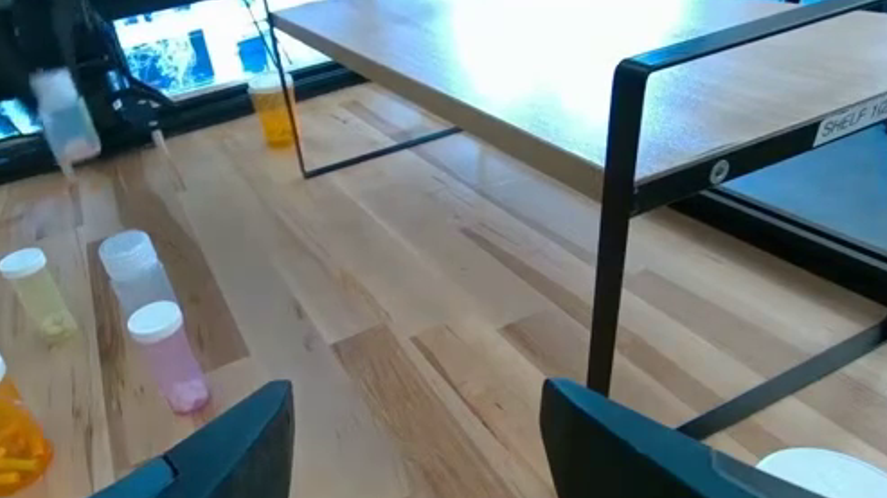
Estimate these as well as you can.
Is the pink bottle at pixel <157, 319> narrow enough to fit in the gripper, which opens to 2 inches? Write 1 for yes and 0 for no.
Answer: 1
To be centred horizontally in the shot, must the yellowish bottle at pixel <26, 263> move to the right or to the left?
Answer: right
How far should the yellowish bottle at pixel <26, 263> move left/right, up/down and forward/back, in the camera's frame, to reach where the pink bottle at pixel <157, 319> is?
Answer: right 4.3 inches / down 1.3 inches / back 2.8 inches
